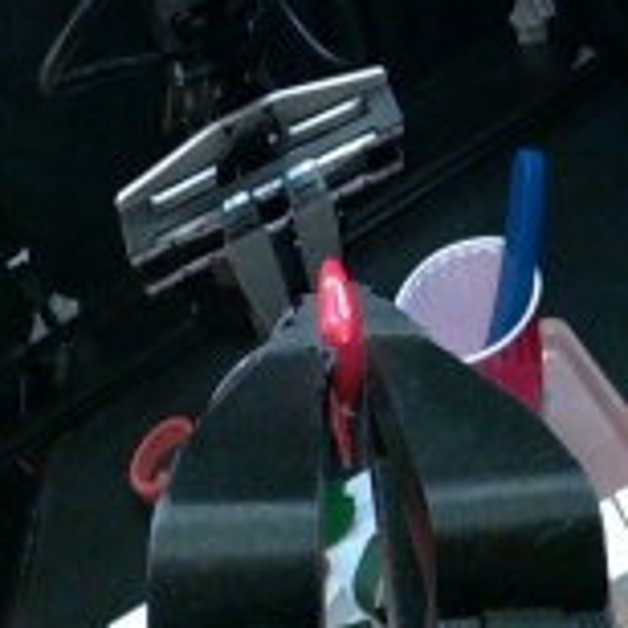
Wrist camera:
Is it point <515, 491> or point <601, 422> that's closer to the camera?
Point <515, 491>.
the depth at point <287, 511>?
0.075 m.
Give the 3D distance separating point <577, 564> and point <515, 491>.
0.008 m.
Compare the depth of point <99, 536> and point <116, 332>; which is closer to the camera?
Point <99, 536>.
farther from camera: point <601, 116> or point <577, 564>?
Point <601, 116>.
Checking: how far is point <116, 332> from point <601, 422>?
0.589 m.
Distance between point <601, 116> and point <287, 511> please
0.706 m.
